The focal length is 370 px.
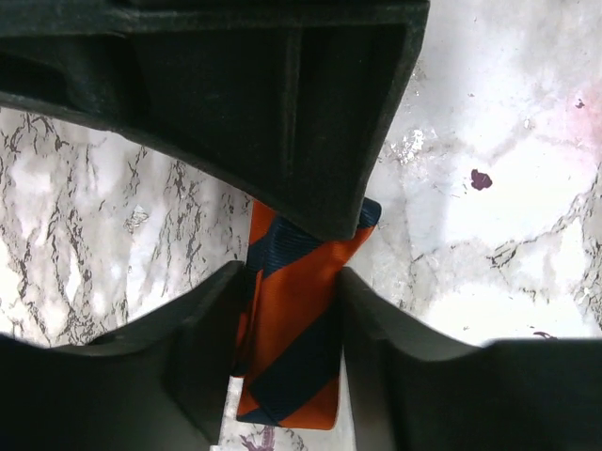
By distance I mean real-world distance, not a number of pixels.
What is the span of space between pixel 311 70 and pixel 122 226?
0.357 ft

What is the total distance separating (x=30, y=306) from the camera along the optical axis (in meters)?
0.15

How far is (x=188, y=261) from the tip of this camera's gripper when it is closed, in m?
0.04

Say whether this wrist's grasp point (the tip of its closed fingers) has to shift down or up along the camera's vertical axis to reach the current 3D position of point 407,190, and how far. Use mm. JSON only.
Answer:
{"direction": "up", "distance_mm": 35}

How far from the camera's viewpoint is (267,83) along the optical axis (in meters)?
0.08

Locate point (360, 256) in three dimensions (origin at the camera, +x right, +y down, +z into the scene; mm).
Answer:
(24, 11, 153)

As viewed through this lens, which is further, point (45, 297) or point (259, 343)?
point (45, 297)

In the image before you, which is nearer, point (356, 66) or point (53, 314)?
point (356, 66)

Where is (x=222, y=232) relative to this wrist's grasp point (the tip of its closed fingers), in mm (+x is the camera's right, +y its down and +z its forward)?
(-27, -18, 2)

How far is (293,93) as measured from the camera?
0.08 metres

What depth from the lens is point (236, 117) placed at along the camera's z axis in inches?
3.31

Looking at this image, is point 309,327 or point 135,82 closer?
point 135,82

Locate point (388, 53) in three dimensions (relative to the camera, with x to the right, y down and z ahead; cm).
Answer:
(1.7, -3.5, 7.3)

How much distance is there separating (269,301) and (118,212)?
0.246 ft

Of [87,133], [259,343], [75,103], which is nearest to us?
[75,103]

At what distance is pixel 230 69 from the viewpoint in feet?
0.25

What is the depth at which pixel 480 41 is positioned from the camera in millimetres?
145

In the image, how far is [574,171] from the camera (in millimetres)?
150

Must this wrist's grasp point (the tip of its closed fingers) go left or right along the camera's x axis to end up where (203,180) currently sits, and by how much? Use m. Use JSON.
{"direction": "left", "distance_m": 0.034}

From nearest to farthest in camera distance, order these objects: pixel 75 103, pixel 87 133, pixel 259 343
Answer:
pixel 75 103
pixel 259 343
pixel 87 133

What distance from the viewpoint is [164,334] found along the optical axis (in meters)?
0.08

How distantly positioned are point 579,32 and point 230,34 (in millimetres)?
150

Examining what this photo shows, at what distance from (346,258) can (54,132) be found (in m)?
0.13

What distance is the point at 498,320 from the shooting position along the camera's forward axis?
156 millimetres

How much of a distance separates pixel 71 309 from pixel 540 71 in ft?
0.71

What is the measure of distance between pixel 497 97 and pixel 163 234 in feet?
0.48

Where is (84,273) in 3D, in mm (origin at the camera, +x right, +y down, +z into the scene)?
(-91, 18, 152)
